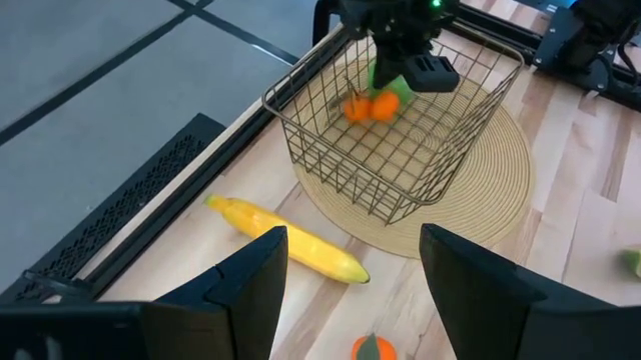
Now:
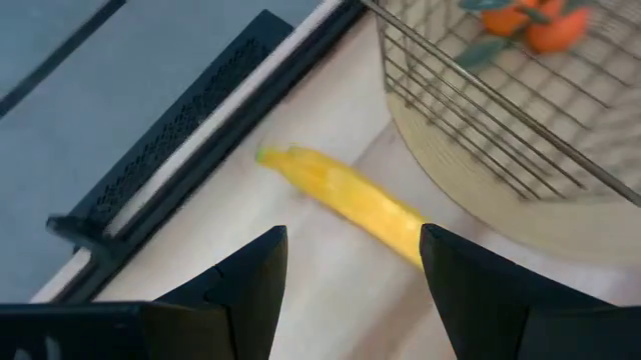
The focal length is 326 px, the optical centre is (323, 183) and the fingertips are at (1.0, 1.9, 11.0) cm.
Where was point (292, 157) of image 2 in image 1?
[231, 202]
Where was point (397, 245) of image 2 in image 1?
[310, 261]
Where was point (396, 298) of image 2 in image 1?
[311, 301]
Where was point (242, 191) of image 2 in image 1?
[191, 238]
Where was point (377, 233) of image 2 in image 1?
[294, 255]
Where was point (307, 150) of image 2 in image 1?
[241, 200]
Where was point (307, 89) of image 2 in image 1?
[239, 165]
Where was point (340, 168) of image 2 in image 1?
[263, 210]
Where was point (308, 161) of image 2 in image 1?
[242, 205]
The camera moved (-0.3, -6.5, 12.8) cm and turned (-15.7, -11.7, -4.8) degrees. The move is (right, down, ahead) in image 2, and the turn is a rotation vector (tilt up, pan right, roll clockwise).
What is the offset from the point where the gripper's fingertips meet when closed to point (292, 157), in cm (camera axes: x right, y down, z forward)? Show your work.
Same point in image 1: (231, 202)
Lens distortion: small
Without the rotation = (231, 202) rotated by (15.7, 11.7, 4.8) degrees = (301, 107)
Disparity in y = 107 − 157 = -50 px
Pixels from centre = 107 − 183 = -76 px
Depth = (focal length × move down − pixels from centre × move ahead) ÷ disparity = (326 × (-6.5) − (-76) × 12.8) ÷ (-50) = (-2119 − (-972.8)) ÷ (-50) = -1146.2 ÷ (-50) = 22.9 cm
Right of the camera = (x − centre x) × depth ÷ focal length = (292 − 323) × 22.9 ÷ 326 = -2.2 cm
Down from the camera = (y − centre y) × depth ÷ focal length = (157 − 183) × 22.9 ÷ 326 = -1.8 cm
From the fingertips = (right, down, depth) − fingertips = (-2.2, -1.8, 22.9) − (1.0, 1.9, 11.0) = (-3.2, -3.7, 11.9) cm
If I closed now, would that point be between the fingertips? no
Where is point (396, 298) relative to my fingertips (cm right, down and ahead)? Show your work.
Same point in image 1: (311, 301)
Lens distortion: small
Without the rotation = (311, 301) rotated by (15.7, 11.7, 4.8) degrees = (371, 209)
Disparity in y = 209 − 298 = -89 px
Pixels from centre = 209 − 183 = 26 px
Depth = (focal length × move down − pixels from centre × move ahead) ÷ disparity = (326 × (-6.5) − 26 × 12.8) ÷ (-89) = (-2119 − 332.8) ÷ (-89) = -2451.8 ÷ (-89) = 27.5 cm
Right of the camera = (x − centre x) × depth ÷ focal length = (396 − 323) × 27.5 ÷ 326 = 6.2 cm
Down from the camera = (y − centre y) × depth ÷ focal length = (298 − 183) × 27.5 ÷ 326 = 9.7 cm
From the fingertips = (right, down, depth) − fingertips = (6.2, 9.7, 27.5) − (1.0, 1.9, 11.0) = (5.2, 7.8, 16.5) cm
If I closed now, would that point be between the fingertips? no
